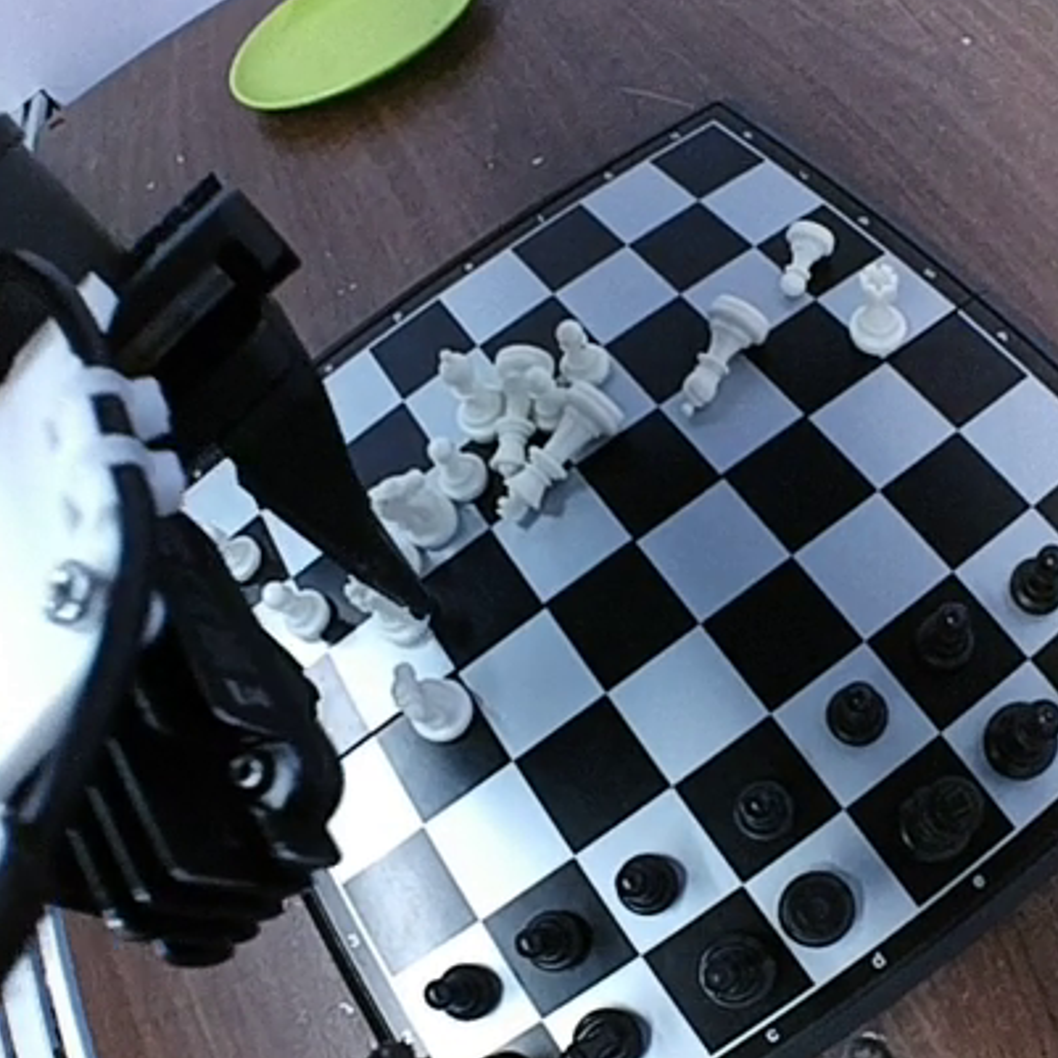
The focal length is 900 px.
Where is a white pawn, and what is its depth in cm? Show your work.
Pixel: (436, 705)
Endpoints: (391, 692), (470, 722)
Size in pixels = sqrt((470 - 391)^2 + (722 - 692)^2) = 85 px
True size ≈ 2.4 cm
Distance from the camera = focal length * true size / size in pixels = 900 * 2.4 / 85 = 25.4 cm
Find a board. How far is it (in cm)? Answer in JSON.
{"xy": [747, 558], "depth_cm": 24.6}
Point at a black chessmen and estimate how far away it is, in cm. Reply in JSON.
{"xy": [1025, 732], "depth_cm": 19.6}
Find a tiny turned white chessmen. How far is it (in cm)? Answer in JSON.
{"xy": [813, 241], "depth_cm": 26.5}
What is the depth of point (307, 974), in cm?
25.0
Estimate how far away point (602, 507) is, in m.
0.261
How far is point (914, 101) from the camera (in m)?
0.315
